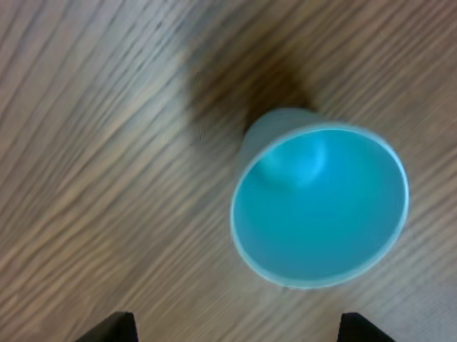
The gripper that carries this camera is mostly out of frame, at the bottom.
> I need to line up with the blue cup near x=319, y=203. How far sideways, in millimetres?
right by 52
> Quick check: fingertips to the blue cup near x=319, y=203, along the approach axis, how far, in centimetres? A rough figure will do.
12
